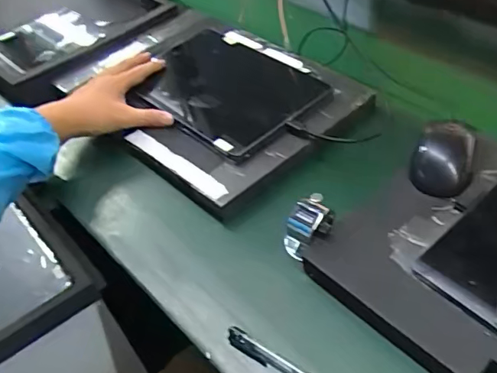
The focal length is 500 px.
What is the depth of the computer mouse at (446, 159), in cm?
52.8
